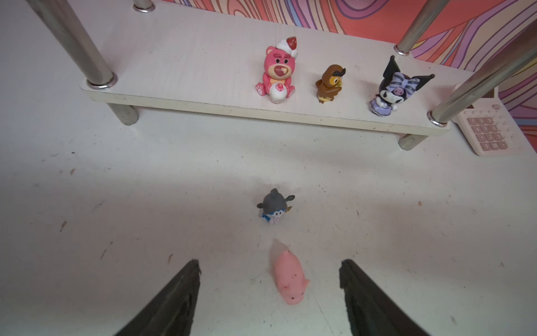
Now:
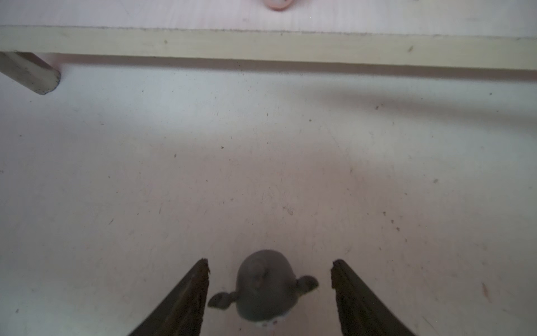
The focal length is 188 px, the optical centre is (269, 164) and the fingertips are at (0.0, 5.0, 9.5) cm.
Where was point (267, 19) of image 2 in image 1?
[271, 106]
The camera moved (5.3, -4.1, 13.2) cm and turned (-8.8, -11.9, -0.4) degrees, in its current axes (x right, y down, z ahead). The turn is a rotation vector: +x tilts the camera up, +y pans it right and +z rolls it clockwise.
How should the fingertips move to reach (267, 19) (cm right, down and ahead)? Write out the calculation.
In image 1: (271, 106)
Lens distortion: small
Corrected for the turn = (271, 106) rotated by (8.8, 11.9, 0.4) degrees = (313, 71)
Shift in y = 71 - 19 = 52 px
Pixels from centre = 71 - 164 = -93 px
Depth = (focal length * move down - pixels from centre * move ahead) / shift = (188 * (-4.1) - (-93) * 13.2) / 52 = (-770.8 - (-1227.6)) / 52 = 456.8 / 52 = 8.8 cm
Right of the camera: about -0.1 cm
Down from the camera: about -6.4 cm
Offset = (right, down, depth) - fingertips = (-0.1, -6.4, 8.8) - (0.0, 5.0, 9.5) = (-0.1, -11.4, -0.7) cm
Would the fingertips close on that exact spot? no
